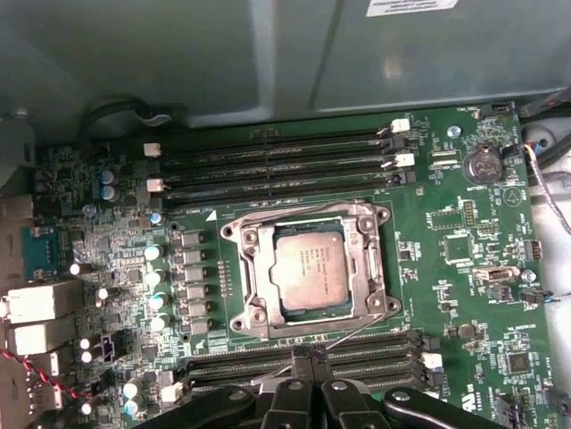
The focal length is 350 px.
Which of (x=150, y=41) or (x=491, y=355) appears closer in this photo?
(x=150, y=41)

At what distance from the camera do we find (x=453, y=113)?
22.2cm

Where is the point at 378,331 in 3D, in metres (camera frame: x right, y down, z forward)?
(0.056, 0.068, 0.213)

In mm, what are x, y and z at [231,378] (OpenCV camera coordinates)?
(-32, 93, 204)

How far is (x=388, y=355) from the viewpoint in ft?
0.681

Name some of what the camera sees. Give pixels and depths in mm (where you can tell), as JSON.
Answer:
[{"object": "thin wire locking lever", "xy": [349, 336]}, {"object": "silver cpu cover", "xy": [368, 262], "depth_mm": 209}]

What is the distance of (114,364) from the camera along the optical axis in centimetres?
20.7

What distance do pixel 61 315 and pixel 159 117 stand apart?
0.118 metres

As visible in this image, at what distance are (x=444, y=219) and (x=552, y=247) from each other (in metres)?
0.084

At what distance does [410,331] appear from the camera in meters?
0.209

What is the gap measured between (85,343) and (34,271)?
51 mm

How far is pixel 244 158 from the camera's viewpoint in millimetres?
213

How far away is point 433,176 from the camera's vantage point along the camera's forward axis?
219mm

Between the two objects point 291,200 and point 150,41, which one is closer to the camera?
point 150,41

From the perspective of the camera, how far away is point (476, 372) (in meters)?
0.214

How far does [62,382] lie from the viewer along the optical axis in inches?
7.66

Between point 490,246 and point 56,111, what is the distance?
25.3cm

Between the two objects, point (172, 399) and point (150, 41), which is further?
point (172, 399)
